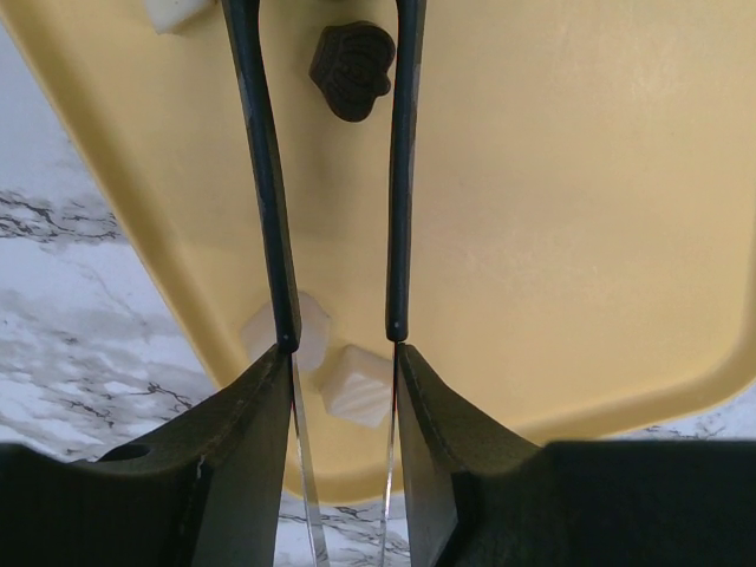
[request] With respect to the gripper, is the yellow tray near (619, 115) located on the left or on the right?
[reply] right
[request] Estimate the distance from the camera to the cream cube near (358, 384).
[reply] 195 millimeters
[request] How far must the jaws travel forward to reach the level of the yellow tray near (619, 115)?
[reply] 69 millimeters
